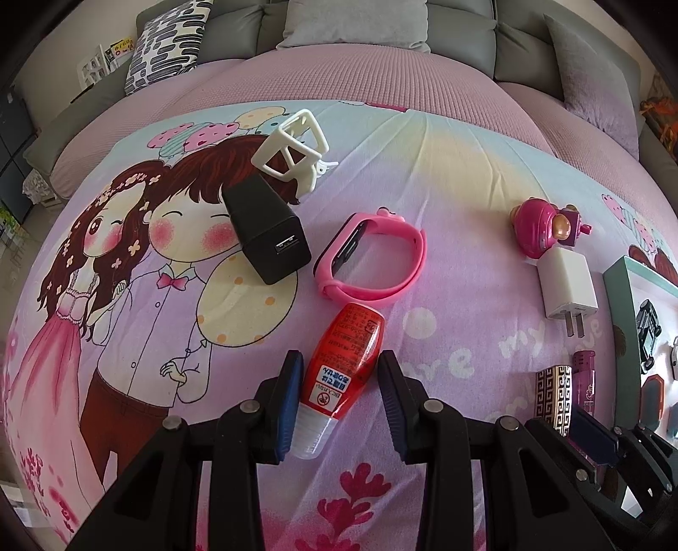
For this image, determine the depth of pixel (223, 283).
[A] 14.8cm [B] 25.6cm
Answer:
A
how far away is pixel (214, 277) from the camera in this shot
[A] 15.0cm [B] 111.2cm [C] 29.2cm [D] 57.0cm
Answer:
A
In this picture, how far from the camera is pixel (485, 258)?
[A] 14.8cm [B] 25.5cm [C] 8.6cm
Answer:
A
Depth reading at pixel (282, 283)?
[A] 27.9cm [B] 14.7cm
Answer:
B
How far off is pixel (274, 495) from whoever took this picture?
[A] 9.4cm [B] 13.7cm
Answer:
A
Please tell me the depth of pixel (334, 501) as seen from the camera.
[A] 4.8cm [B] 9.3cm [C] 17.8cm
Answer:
B
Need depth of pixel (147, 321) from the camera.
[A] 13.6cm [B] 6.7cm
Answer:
A
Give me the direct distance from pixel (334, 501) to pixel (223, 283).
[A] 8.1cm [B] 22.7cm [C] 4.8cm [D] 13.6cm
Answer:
D
